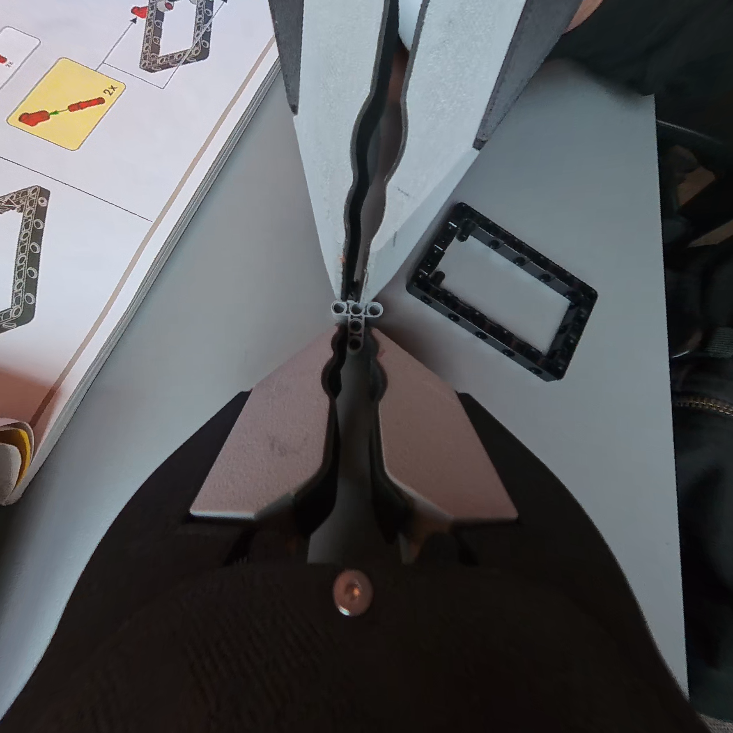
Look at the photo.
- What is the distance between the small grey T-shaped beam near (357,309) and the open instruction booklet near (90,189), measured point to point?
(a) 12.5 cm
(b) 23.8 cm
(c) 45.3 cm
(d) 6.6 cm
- a
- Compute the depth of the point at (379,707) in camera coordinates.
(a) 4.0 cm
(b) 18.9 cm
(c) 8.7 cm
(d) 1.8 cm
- a
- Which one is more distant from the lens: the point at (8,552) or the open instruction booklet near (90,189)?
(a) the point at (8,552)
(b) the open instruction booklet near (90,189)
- b
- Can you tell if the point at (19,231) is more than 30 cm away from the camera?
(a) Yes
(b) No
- b
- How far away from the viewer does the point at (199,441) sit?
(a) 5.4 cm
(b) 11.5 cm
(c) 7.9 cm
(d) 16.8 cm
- c
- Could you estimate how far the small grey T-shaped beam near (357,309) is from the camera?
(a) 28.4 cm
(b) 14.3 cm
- b
